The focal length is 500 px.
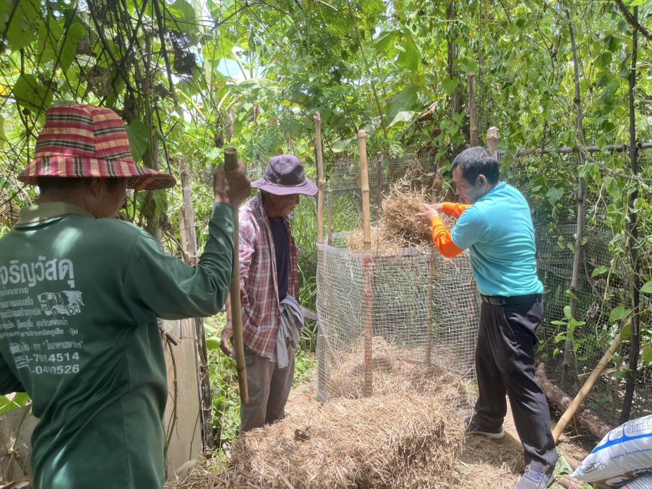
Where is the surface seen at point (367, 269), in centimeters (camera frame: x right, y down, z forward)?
(32, 20, 386)

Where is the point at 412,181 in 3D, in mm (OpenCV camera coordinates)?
(868, -633, 4984)

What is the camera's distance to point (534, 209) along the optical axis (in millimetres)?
4504

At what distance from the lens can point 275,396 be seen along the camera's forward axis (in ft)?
11.2

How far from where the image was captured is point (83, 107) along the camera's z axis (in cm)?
153

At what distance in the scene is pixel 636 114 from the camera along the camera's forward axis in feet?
12.0

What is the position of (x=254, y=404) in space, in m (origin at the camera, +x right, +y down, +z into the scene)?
(-0.45, 1.01, 3.12)

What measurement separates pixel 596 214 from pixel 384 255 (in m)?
1.67

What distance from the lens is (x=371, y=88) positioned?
6176 millimetres

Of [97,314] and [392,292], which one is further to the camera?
[392,292]

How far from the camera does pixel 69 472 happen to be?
1366 millimetres

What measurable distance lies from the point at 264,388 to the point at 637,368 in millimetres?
2549

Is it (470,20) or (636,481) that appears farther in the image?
(470,20)

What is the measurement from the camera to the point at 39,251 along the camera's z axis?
1375 mm

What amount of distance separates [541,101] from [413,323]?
200cm

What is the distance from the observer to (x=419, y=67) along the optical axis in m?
5.53

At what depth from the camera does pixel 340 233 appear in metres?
4.86

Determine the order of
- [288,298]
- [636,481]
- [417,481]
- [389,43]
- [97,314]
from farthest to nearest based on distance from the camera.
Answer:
[389,43] > [288,298] > [417,481] > [636,481] > [97,314]

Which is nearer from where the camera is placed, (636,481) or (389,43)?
(636,481)

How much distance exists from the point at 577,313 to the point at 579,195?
945mm

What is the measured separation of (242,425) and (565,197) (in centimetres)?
316

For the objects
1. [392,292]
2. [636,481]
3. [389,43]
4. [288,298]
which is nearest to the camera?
[636,481]

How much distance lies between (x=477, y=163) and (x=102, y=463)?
2751 mm
